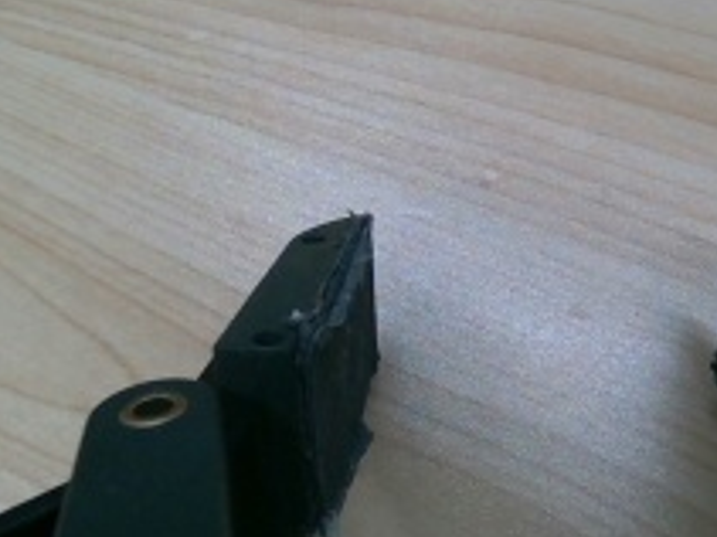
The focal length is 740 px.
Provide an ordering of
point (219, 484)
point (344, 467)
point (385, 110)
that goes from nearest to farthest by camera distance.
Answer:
1. point (219, 484)
2. point (344, 467)
3. point (385, 110)

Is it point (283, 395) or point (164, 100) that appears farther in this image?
point (164, 100)

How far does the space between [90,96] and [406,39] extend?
58 millimetres

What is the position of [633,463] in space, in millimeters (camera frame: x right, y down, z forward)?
(38, 27, 97)

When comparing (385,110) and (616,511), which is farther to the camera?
(385,110)

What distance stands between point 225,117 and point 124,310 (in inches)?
1.53

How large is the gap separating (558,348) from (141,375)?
61mm

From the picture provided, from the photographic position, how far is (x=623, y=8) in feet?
0.448

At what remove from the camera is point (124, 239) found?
0.128 m

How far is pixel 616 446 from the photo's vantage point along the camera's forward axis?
9.9 centimetres

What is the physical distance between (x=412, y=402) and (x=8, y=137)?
8.8 cm

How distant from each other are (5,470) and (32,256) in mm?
34

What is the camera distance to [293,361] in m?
0.069

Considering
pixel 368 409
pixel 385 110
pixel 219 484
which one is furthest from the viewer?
pixel 385 110

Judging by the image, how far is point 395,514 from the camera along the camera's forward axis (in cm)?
10.0

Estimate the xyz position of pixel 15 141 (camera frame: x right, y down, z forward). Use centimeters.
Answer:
(-5.9, -2.2, 14.1)

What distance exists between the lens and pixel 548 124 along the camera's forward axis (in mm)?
126

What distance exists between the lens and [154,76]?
0.144 m

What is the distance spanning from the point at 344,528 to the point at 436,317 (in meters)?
0.032

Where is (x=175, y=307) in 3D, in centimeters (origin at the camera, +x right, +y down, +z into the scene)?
(-2.7, 0.6, 12.0)

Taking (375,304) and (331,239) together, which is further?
(375,304)

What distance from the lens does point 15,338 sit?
122 millimetres

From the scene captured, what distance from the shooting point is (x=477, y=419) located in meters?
0.104
